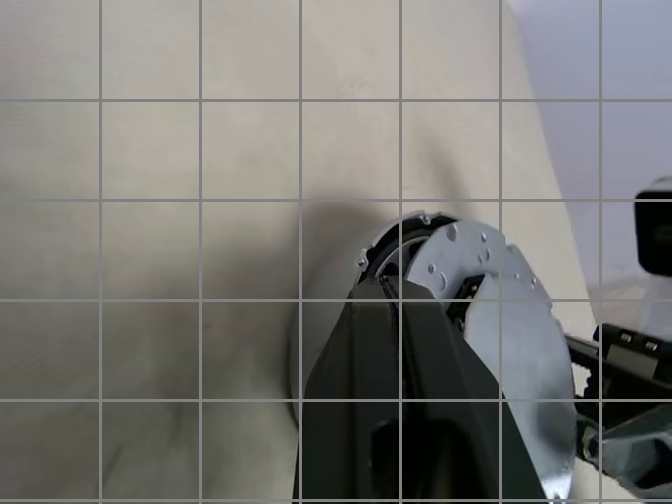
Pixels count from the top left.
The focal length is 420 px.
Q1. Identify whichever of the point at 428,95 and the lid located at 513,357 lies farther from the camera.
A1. the point at 428,95

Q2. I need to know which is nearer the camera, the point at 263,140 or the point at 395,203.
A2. the point at 263,140

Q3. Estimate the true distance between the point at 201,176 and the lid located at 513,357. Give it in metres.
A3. 0.111m

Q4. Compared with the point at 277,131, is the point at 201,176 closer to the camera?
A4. yes

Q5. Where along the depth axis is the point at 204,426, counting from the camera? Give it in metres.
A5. 0.112m

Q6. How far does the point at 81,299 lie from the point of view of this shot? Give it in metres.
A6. 0.098m

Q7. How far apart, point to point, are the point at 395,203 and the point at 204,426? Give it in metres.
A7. 0.149m

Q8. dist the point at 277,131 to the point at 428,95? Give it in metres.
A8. 0.171m

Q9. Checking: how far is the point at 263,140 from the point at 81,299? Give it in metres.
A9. 0.089m

